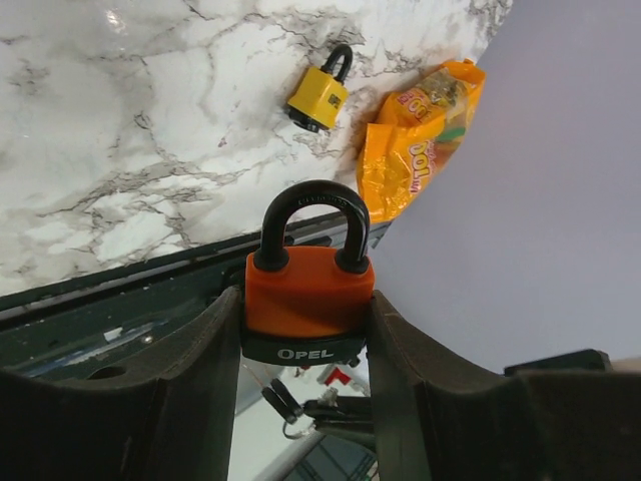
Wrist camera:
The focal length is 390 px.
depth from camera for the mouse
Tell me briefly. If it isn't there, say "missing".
missing
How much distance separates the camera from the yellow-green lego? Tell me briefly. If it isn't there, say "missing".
missing
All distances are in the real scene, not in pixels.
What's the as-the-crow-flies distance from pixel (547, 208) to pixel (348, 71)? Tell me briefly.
The estimated distance from pixel (348, 71) to pixel (547, 208) is 41.9 cm.
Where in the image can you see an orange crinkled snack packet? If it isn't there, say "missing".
(421, 130)
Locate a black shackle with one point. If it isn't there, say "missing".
(344, 53)
